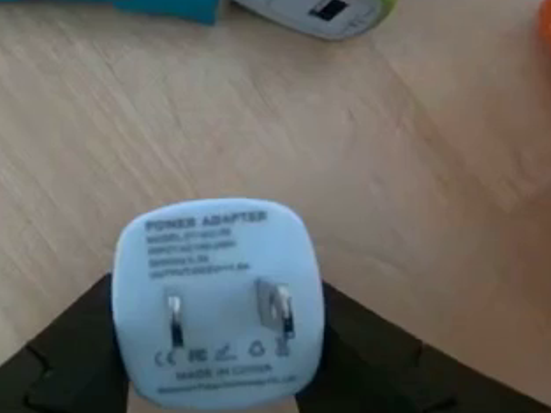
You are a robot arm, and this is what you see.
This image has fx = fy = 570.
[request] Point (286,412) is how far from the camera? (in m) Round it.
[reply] 0.12
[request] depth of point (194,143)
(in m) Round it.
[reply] 0.12
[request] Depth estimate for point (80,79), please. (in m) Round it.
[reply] 0.12
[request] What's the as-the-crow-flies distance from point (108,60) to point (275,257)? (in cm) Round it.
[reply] 6
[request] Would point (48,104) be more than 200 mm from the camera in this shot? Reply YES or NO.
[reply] NO
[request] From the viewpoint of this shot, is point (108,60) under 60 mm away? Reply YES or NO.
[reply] NO
